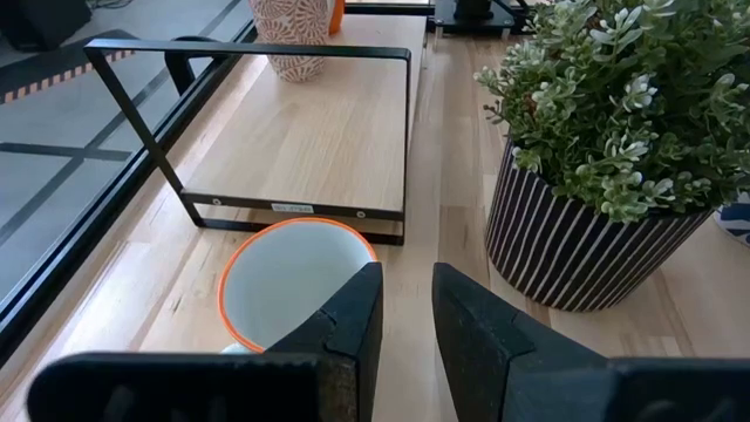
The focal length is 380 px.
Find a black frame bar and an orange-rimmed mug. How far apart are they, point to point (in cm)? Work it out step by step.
Black frame bar: pixel (193, 48), depth: about 23.4 cm
Orange-rimmed mug: pixel (290, 267), depth: about 24.3 cm
Gap in the image plane: about 14.9 cm
Depth gap = 24.3 - 23.4 = 0.9 cm
Straight-line distance = sqrt(gap in the image plane^2 + depth gap^2) = sqrt(14.9^2 + 0.9^2) = 14.9 cm
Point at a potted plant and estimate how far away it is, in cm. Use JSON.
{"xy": [621, 87], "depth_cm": 18.5}
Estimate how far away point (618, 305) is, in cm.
29.9
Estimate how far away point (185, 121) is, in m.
0.482
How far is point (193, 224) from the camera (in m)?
0.373
